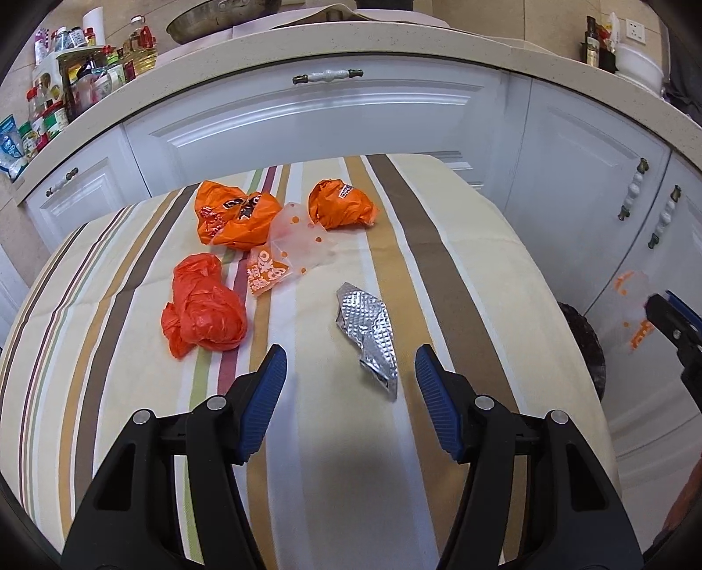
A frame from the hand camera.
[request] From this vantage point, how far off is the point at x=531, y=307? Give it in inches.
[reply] ~6.5 in.
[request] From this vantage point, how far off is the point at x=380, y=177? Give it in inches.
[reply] ~12.1 in.
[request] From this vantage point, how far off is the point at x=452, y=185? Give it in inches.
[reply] ~11.4 in.
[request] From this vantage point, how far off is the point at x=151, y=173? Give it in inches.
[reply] ~15.5 in.
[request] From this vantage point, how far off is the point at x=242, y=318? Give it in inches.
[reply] ~5.9 in.
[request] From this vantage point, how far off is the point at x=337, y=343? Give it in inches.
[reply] ~6.3 in.
